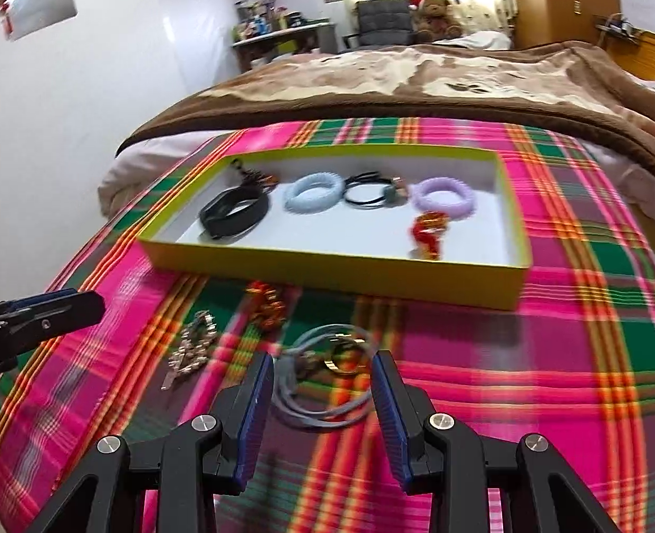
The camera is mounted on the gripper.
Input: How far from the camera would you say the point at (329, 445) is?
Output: 5.1 in
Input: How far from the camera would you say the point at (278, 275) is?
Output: 8.0 in
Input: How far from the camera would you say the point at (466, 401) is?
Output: 5.3 in
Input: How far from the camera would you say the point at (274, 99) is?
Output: 31.5 in
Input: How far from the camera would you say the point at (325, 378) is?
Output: 6.2 in
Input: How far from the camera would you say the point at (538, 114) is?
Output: 16.9 in
